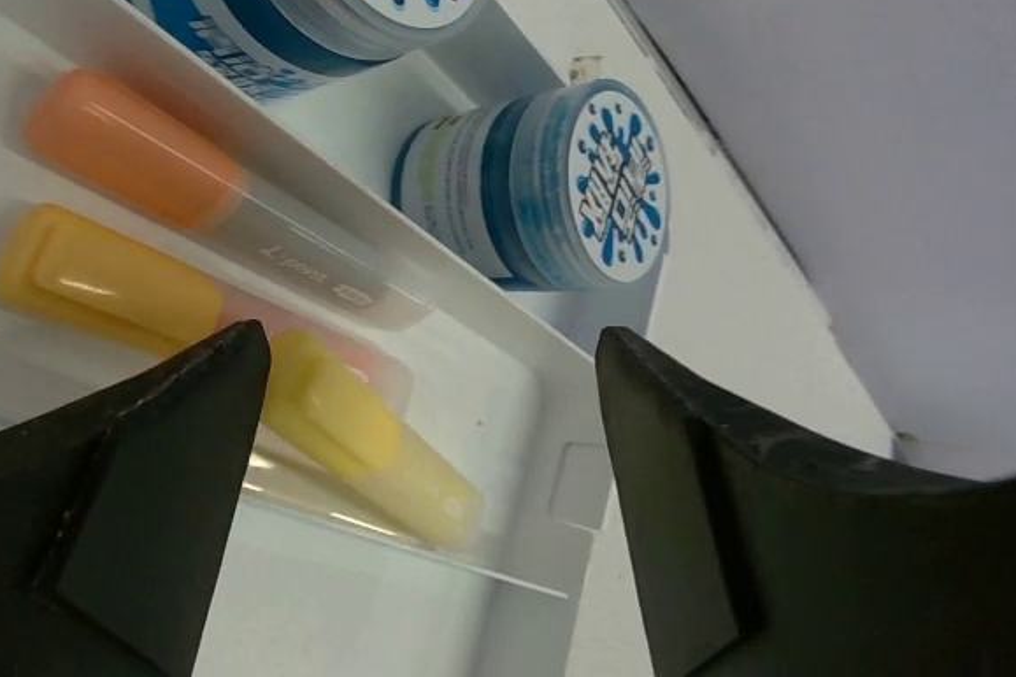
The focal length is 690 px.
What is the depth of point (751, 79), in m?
0.427
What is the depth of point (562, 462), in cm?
27.3
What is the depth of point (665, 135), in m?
0.397
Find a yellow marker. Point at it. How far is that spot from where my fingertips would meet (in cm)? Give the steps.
Where the fingertips would meet: at (428, 340), depth ≈ 14.9 cm
Yellow marker: at (320, 406), depth ≈ 17.2 cm
Forward = object depth - fingertip depth = 17.2 - 14.9 = 2.3 cm
Right of the fingertips ≈ -2.8 cm
Down from the fingertips ≈ 1.9 cm
Straight-line distance = sqrt(forward^2 + right^2 + down^2) = sqrt(2.3^2 + (-2.8)^2 + 1.9^2) = 4.1 cm
